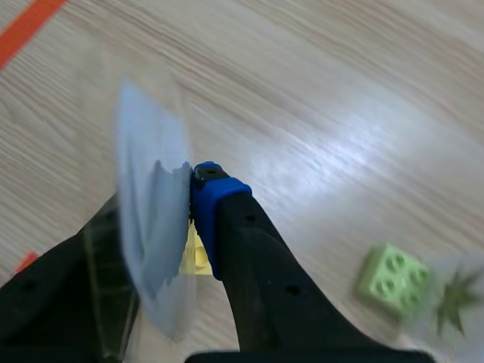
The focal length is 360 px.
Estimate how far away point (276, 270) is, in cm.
7.2
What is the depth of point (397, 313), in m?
0.23
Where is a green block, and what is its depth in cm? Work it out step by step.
Location: (395, 280)
Endpoints: (376, 306), (408, 253)
Apparent span = sqrt((408 - 376)^2 + (306 - 253)^2) = 62 px
Actual span ≈ 4.0 cm
Depth = focal length * actual span / apparent span = 360 * 4.0 / 62 = 23.2 cm
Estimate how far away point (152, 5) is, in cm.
28.0
